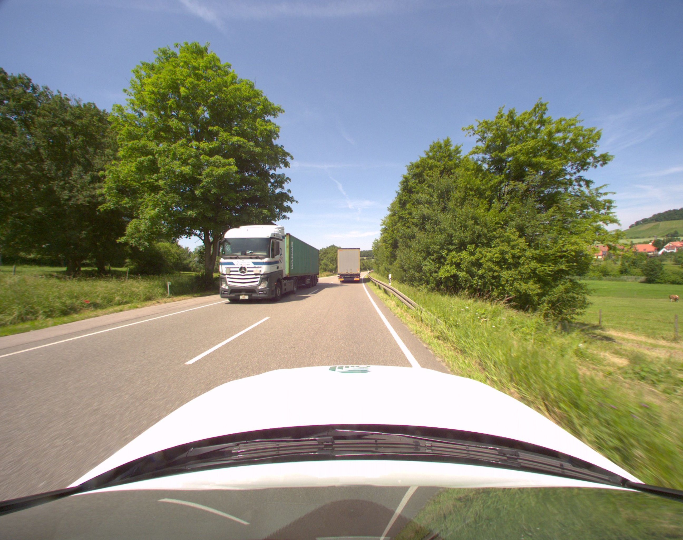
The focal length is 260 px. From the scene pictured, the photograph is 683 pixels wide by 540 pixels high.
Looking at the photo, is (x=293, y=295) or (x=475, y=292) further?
(x=293, y=295)

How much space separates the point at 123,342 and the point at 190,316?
3.17 meters

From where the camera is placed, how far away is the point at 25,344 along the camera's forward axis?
555cm

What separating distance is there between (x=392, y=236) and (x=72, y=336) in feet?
93.8

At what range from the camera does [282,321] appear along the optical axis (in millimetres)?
7711

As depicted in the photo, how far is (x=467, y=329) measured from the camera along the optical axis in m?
4.31

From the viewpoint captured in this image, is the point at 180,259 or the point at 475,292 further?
the point at 180,259

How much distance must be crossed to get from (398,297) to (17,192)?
85.3 ft

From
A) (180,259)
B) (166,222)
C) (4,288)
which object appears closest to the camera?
(4,288)

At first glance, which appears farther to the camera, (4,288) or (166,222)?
(166,222)

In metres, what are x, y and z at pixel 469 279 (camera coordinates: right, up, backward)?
(5.14, -0.43, -10.68)

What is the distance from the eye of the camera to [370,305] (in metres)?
10.8

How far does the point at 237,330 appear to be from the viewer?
6693mm

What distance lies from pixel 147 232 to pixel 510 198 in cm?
2077

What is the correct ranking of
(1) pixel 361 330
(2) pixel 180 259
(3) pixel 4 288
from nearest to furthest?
(1) pixel 361 330 → (3) pixel 4 288 → (2) pixel 180 259

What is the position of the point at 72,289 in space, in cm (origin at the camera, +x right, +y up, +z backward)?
(-1364, -103, -1273)

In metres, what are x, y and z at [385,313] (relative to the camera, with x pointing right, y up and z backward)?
(1.35, -1.56, -8.91)

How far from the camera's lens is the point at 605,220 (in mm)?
11169

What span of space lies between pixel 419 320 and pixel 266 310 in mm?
5947

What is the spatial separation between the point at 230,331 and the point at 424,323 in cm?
494

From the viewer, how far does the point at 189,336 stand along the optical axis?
6.15 meters

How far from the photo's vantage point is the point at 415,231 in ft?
48.5

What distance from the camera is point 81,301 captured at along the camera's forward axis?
41.0ft
